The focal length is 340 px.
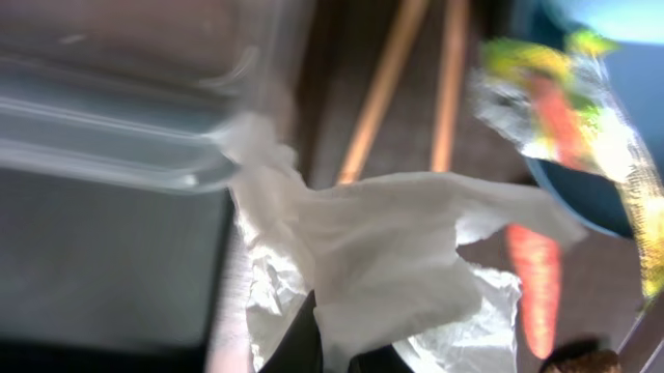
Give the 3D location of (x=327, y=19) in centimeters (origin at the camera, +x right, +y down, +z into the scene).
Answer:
(-0.4, -8.0, 16.0)

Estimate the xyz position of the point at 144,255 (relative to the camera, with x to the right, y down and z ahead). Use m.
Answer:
(-0.110, 0.040, 0.194)

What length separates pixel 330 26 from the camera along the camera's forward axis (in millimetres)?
161

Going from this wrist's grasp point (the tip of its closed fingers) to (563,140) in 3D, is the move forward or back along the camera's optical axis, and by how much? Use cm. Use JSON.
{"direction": "forward", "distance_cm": 2.6}

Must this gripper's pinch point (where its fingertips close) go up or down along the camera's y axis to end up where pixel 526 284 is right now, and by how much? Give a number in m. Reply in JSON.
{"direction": "down", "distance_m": 0.027}

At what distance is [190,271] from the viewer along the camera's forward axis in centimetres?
20.1

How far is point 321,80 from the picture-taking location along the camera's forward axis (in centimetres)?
16.9

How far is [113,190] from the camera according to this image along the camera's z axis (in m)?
0.18

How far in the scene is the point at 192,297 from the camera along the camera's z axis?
20.8 cm

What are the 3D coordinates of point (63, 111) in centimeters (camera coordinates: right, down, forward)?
(-13.2, -3.7, 16.2)

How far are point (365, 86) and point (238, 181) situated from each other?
83mm

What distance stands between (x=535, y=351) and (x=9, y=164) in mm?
340

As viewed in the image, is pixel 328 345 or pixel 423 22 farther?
pixel 423 22

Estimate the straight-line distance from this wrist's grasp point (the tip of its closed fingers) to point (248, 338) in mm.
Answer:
156

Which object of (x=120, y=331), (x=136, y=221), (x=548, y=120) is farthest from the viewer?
(x=120, y=331)

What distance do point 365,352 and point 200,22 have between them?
0.16m

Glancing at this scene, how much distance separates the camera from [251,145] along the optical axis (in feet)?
0.58

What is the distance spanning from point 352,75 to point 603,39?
0.11 meters

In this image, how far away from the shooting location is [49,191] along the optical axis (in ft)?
0.58

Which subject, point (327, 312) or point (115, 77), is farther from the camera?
point (115, 77)

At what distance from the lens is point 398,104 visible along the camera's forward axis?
0.584 ft

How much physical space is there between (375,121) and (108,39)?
0.436 feet

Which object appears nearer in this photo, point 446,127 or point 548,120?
point 548,120

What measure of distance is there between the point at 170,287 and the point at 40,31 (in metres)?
0.14

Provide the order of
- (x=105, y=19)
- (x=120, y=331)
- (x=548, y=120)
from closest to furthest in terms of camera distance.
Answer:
1. (x=548, y=120)
2. (x=105, y=19)
3. (x=120, y=331)

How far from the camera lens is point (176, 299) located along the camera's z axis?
207 mm

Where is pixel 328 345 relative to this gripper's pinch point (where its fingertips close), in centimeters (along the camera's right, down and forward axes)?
(0.0, -0.3, -3.1)
